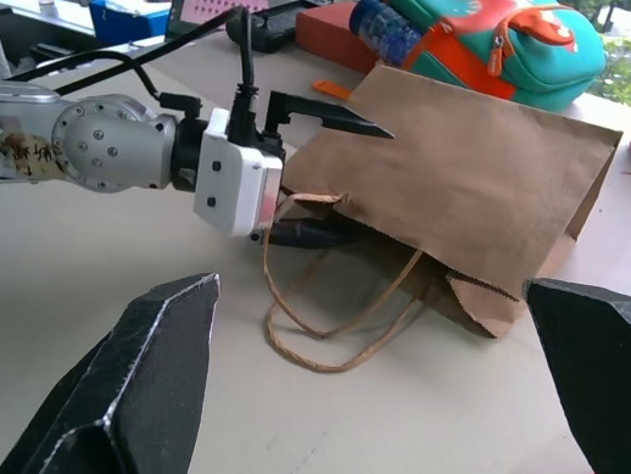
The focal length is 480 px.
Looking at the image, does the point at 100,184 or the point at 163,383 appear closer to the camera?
the point at 163,383

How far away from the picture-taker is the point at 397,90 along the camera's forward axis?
39.7cm

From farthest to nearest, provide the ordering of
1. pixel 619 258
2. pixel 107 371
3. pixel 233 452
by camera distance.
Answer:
pixel 619 258
pixel 233 452
pixel 107 371

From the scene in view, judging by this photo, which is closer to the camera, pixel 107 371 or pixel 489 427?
pixel 107 371

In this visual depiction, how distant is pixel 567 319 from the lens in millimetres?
86

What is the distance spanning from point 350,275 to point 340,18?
458 millimetres

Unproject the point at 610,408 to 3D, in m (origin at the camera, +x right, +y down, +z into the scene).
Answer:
(0.047, 0.027, 0.073)

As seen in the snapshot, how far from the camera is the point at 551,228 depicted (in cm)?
29.4

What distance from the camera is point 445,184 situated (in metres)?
0.33

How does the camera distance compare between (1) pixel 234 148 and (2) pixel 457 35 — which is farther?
(2) pixel 457 35

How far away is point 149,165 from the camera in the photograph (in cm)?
29.0

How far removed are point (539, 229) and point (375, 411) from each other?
150 millimetres

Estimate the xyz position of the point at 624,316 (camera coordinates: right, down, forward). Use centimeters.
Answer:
(4.7, 1.2, 7.1)

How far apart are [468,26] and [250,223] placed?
1.135 ft

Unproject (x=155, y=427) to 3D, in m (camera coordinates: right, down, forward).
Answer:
(-0.023, 0.027, 0.068)

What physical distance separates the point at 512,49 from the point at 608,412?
44.4 centimetres

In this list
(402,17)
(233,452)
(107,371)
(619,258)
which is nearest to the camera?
(107,371)

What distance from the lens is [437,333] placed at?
0.31 m

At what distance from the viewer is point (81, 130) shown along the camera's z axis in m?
0.28

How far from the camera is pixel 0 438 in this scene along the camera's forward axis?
26.0 cm

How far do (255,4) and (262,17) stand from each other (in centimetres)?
37.5

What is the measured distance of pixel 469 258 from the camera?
29.3 cm

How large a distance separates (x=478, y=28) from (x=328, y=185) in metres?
0.26
